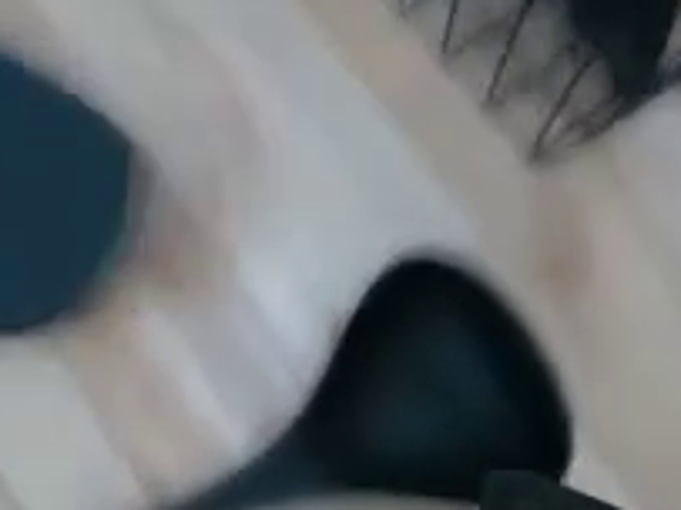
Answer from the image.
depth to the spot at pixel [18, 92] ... 42.5 cm
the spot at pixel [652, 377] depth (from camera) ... 47.0 cm
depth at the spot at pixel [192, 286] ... 44.7 cm
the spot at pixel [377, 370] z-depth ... 41.6 cm
